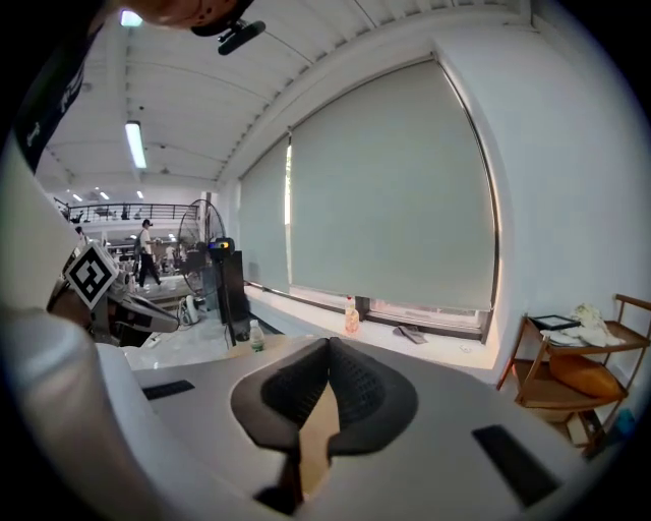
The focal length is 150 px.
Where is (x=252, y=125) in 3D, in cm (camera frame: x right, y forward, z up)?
(-127.4, 190.8, 225.7)

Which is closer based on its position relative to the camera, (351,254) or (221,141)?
(351,254)

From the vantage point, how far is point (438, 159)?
0.804 meters

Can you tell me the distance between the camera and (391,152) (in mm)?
1003

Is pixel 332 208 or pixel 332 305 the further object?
pixel 332 305

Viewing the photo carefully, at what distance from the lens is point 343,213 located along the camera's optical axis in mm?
1330

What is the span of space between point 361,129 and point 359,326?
1.751m

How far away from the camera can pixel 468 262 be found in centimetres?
76.8

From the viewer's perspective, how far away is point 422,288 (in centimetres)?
96.3

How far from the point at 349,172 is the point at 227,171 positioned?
3184 mm

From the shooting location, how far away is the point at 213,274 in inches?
102.47

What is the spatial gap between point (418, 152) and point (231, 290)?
2.846m

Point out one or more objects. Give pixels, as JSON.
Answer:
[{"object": "bottle", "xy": [254, 333]}]

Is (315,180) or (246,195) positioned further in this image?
(246,195)

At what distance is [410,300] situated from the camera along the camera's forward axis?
101.8 cm

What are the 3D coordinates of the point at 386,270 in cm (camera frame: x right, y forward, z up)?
(42.7, 112.4, -6.7)

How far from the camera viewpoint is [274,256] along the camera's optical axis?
2.115 meters

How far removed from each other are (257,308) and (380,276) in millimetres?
1827
